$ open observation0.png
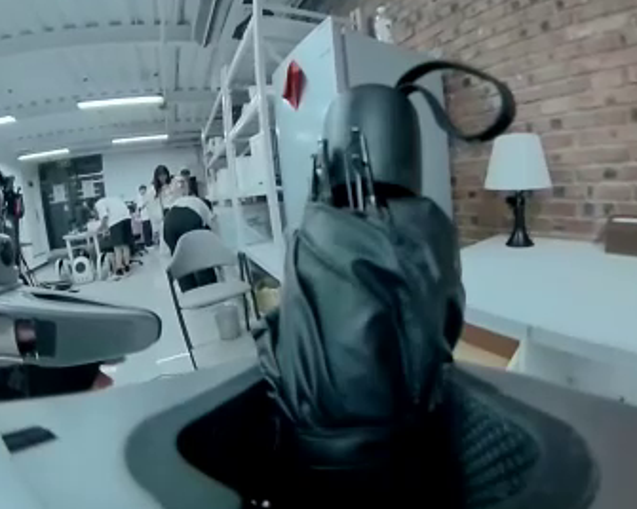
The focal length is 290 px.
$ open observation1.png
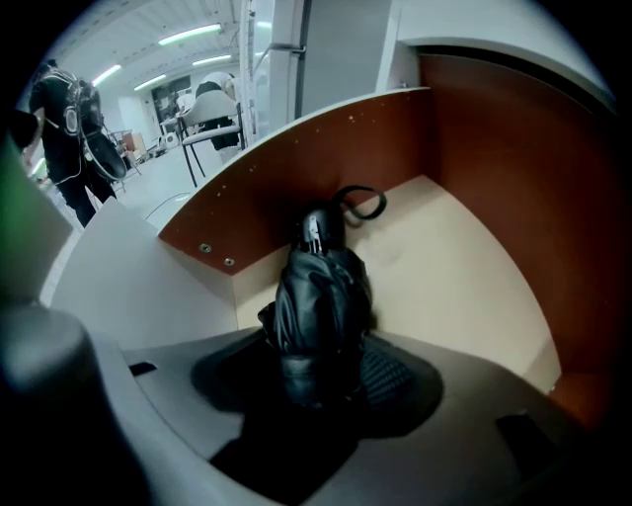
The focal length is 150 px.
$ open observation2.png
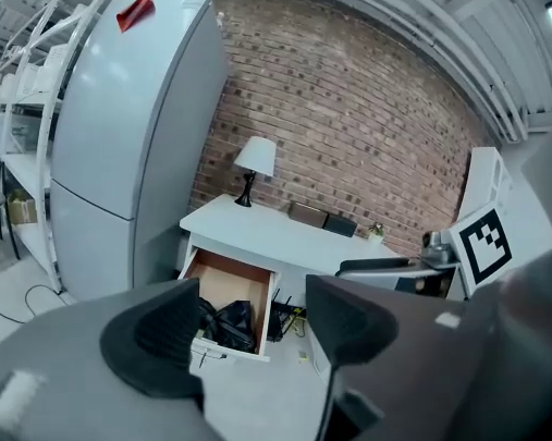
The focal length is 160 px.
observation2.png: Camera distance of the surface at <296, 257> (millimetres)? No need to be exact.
523mm.
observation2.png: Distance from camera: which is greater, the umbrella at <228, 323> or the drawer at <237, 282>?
Looks like the drawer.
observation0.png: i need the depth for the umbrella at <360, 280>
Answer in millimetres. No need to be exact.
77mm, roughly.
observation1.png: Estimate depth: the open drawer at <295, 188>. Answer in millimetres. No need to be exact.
It's about 108mm away.
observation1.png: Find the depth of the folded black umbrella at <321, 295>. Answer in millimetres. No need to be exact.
That's 82mm.
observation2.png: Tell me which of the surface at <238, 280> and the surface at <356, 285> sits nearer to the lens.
The surface at <356, 285>.
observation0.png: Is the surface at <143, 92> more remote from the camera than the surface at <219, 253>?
yes
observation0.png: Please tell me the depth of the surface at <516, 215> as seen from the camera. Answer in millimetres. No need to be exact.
Roughly 795mm from the viewpoint.
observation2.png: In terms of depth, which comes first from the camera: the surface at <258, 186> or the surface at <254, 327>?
the surface at <254, 327>
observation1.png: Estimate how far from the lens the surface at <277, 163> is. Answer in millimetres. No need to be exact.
It's roughly 89mm from the lens.
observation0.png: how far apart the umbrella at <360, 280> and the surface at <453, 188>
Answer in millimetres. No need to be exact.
I'd say 1250mm.
